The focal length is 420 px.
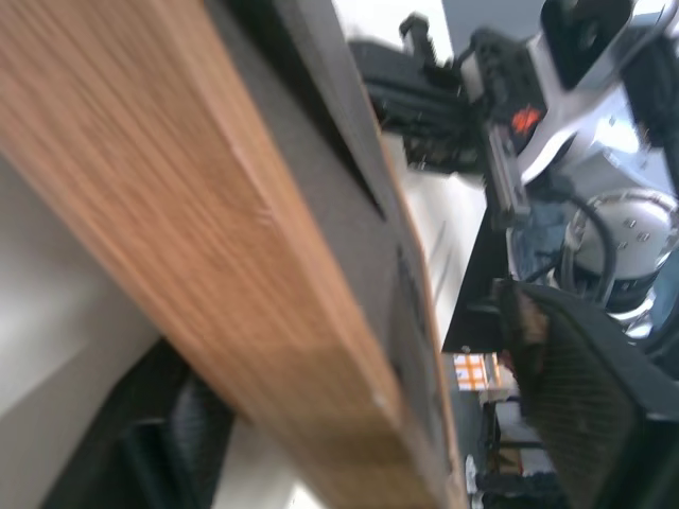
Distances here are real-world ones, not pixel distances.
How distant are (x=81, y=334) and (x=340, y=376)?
4.6 cm

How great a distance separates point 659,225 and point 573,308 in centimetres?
23.4

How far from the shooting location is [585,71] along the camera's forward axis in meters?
0.181

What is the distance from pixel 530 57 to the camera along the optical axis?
0.181 metres

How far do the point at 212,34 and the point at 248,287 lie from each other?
0.034m

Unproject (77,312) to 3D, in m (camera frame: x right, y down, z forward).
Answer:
(-0.044, 0.010, 0.070)

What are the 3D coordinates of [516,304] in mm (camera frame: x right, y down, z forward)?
(37, 10, 88)

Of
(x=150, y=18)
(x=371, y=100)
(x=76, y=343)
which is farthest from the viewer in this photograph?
(x=371, y=100)

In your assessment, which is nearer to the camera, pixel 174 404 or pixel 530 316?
pixel 174 404

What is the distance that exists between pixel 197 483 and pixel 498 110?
170 mm

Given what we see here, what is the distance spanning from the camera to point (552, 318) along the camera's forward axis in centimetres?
7.6

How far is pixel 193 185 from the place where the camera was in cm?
5.2

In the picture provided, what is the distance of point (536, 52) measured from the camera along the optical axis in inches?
7.49

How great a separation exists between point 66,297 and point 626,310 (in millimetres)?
326

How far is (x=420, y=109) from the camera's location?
0.176 meters

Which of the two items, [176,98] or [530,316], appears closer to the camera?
[176,98]

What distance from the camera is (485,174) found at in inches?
7.04

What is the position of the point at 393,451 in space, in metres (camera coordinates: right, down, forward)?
(0.008, 0.030, 0.064)

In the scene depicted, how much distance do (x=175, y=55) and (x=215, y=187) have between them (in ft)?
0.053

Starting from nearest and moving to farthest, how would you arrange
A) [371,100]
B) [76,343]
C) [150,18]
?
1. [150,18]
2. [76,343]
3. [371,100]

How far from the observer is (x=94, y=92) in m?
0.052

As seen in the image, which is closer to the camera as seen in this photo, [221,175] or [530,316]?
[221,175]

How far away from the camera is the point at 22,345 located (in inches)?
2.53
